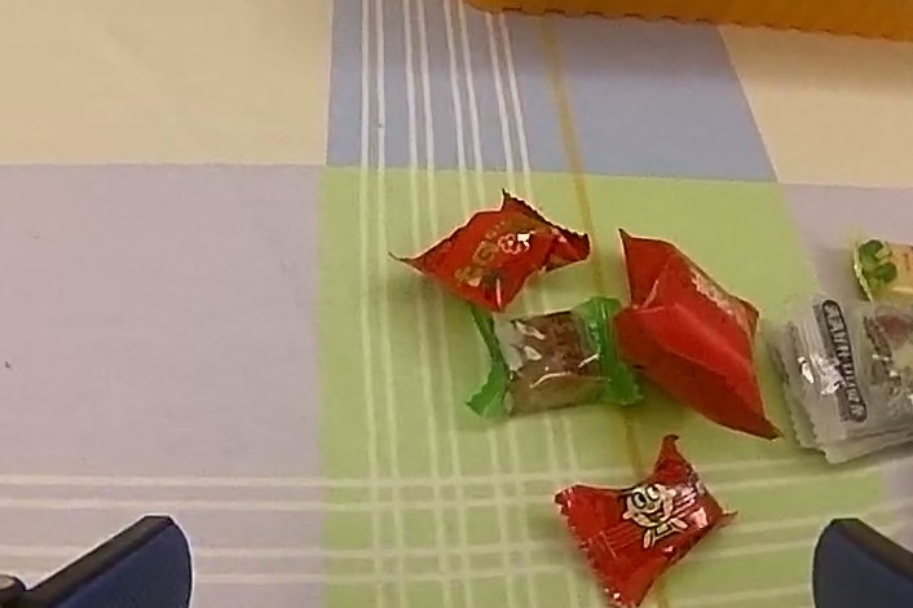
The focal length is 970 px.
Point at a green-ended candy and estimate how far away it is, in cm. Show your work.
Position in the image: (550, 361)
Opposite edges: (547, 313), (557, 411)
Span in pixels = √((557 - 547)² + (411 - 313)²) = 99 px
Real span ≈ 2.4 cm
Depth = focal length · real span / span in pixels = 970 · 2.4 / 99 = 23.5 cm
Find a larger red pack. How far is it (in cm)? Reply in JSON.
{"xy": [689, 333], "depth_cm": 22.2}
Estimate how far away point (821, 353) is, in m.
0.25
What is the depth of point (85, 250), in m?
0.24
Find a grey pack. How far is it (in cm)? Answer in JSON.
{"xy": [896, 355], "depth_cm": 25.1}
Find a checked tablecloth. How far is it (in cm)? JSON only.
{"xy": [76, 119], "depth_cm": 26.8}
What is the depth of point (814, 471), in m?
0.25
